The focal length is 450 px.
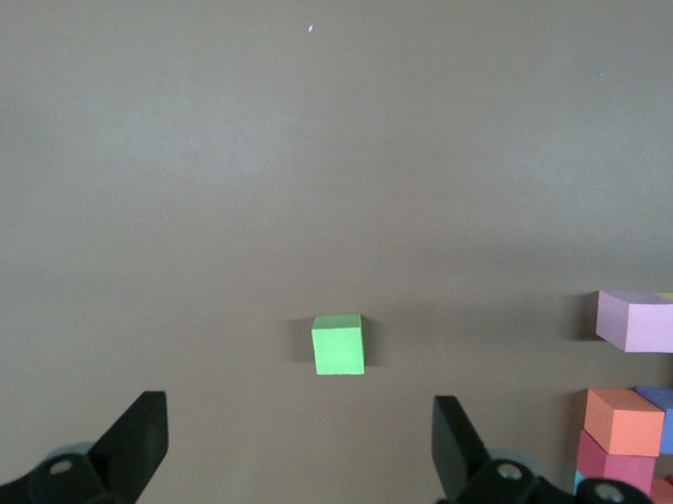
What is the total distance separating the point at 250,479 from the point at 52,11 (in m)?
0.684

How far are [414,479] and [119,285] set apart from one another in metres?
0.494

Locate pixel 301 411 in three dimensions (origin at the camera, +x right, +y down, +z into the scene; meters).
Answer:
(-0.049, 0.223, 0.629)

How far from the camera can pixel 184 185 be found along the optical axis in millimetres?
588

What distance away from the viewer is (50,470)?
0.338ft

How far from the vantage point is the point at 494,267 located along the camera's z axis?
591mm

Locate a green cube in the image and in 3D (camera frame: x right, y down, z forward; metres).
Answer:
[337, 346], at (0.001, 0.115, 0.550)

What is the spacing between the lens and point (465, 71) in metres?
0.555

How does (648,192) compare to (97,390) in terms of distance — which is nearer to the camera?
(648,192)

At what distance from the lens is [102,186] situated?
1.940 ft

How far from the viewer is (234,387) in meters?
0.628

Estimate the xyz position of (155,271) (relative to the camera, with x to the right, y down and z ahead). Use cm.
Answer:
(-24.7, 2.6, 60.7)

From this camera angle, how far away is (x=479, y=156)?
57.0cm

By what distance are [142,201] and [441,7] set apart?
1.482 ft

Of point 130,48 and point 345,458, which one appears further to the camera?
point 345,458

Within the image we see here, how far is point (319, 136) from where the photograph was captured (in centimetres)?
57.3

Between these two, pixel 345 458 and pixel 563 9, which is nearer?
pixel 563 9

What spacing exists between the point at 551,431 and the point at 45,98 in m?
0.813
